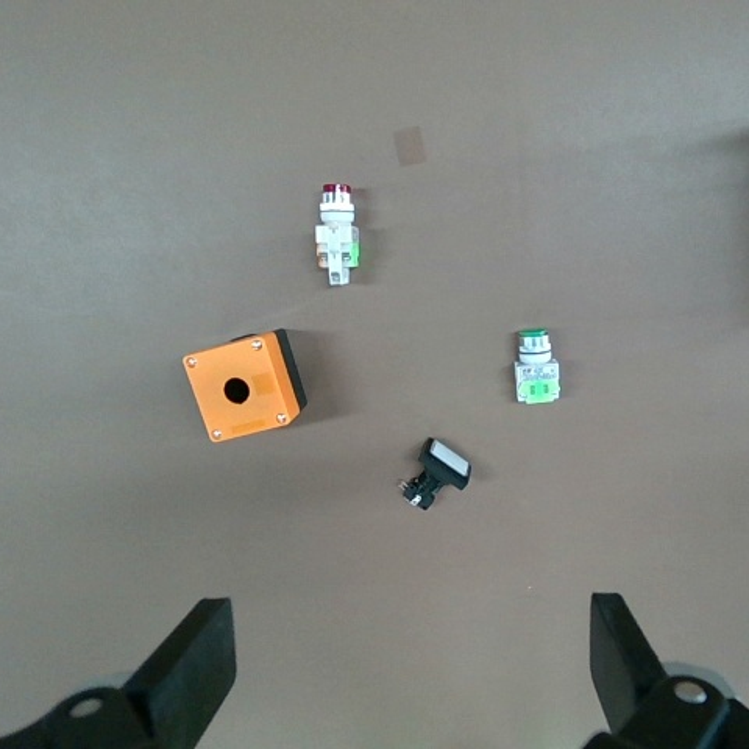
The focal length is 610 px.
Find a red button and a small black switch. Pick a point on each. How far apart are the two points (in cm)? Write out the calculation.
Red button: at (337, 234), depth ≈ 50.3 cm
Small black switch: at (437, 472), depth ≈ 54.9 cm
Difference in the image plane ≈ 22.0 cm
Depth difference = 54.9 − 50.3 = 4.6 cm
Distance = √(difference in the image plane² + depth difference²) = √(22.0² + 4.6²) = 22.5 cm
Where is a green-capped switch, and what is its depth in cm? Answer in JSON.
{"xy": [532, 369], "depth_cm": 53.4}
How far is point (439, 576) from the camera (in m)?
0.605
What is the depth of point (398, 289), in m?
0.545
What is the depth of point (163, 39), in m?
0.502
